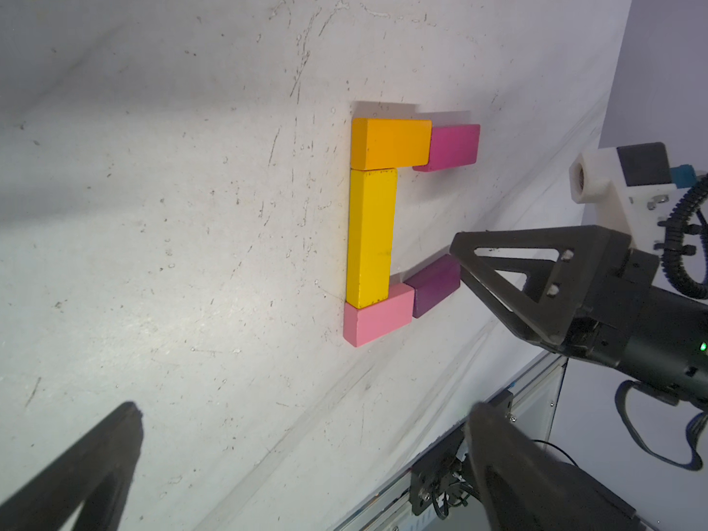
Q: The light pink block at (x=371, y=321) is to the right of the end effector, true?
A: yes
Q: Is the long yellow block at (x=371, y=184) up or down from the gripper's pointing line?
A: up
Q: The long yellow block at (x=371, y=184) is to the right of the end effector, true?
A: yes
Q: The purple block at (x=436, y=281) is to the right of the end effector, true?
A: yes
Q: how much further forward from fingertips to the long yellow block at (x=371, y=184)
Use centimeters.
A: 13.8 centimeters
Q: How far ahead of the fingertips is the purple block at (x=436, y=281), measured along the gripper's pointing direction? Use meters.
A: 0.170 meters
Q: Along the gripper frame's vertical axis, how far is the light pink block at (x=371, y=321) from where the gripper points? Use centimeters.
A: down 7.3 centimeters
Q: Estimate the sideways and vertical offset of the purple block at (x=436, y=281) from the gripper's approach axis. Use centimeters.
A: right 11.0 centimeters, down 7.0 centimeters
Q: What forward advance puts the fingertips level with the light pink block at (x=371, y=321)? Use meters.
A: 0.126 meters
